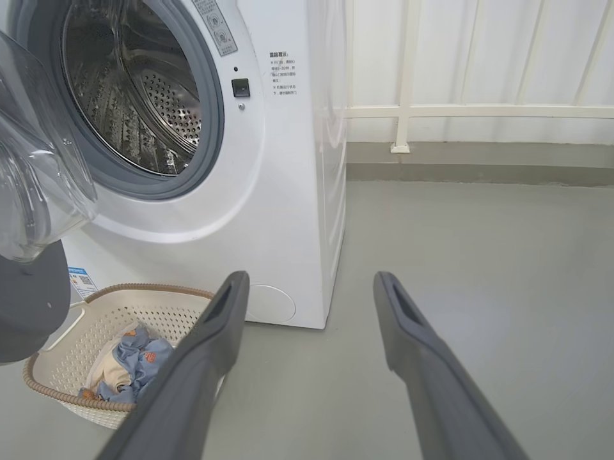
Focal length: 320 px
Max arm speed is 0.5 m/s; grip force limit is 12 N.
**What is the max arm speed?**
0.5 m/s

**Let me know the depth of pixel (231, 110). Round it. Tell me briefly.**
Maybe 41 cm.

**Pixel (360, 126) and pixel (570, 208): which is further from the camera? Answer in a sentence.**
Pixel (360, 126) is the more distant one.

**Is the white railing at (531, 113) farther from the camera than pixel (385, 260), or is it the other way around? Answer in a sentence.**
I think the white railing at (531, 113).

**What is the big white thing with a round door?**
a front-loading washing machine

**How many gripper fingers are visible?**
There are two gripper fingers.

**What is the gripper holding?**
nothing

